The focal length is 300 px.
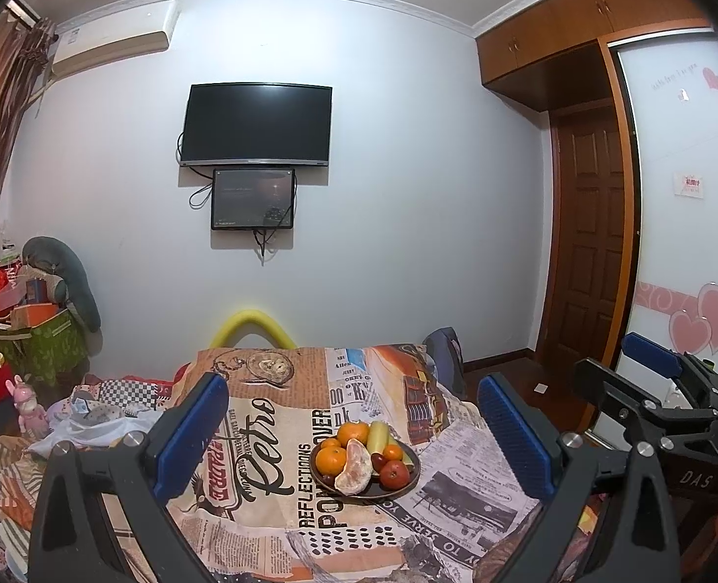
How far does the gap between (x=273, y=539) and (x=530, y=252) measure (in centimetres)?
233.3

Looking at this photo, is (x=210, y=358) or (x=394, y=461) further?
(x=210, y=358)

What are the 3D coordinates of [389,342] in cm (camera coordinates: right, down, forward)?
(18.2, 30.3, 176.5)

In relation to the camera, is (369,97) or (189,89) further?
(369,97)

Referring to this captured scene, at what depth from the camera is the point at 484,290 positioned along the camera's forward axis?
1.933 m

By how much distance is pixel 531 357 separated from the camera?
2.195m

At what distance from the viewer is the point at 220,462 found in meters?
0.432

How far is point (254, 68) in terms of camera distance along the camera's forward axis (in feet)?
3.909

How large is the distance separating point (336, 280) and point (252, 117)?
0.941 metres

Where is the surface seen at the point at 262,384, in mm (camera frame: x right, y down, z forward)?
(-230, 224, 676)

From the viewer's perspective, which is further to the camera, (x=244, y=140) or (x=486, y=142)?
(x=486, y=142)

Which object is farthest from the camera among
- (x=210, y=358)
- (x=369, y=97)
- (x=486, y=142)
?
(x=486, y=142)

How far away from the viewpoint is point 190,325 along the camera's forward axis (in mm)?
1370

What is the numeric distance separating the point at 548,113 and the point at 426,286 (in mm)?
1766

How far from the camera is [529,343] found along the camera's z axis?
223.1cm

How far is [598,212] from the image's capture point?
153.1 cm

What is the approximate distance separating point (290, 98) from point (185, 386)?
1.329m

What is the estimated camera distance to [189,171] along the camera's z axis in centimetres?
122.1

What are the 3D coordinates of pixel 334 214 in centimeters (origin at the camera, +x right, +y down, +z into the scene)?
(-12.3, -39.2, 150.5)

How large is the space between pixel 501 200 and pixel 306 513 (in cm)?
205.2

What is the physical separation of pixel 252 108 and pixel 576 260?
88.49 inches

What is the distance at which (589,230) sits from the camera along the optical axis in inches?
64.03

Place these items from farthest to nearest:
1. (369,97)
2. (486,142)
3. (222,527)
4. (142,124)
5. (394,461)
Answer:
(486,142) > (369,97) > (142,124) > (394,461) > (222,527)
